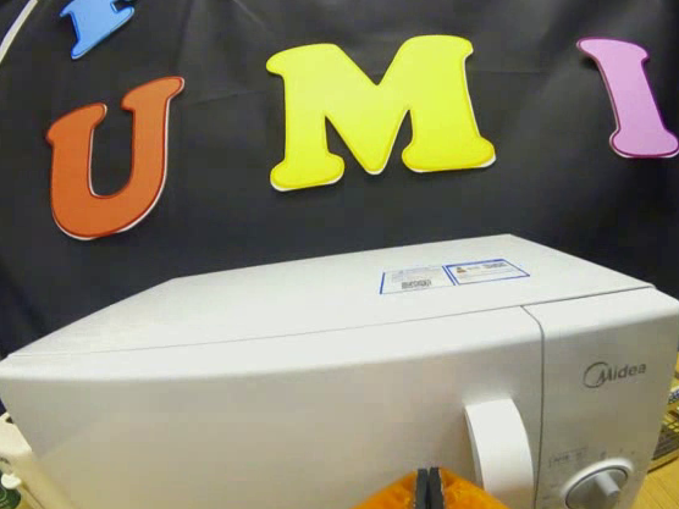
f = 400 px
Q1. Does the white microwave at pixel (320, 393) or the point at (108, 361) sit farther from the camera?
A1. point at (108, 361)

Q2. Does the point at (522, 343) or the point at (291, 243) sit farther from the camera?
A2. point at (291, 243)

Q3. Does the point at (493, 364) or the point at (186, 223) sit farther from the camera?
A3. point at (186, 223)

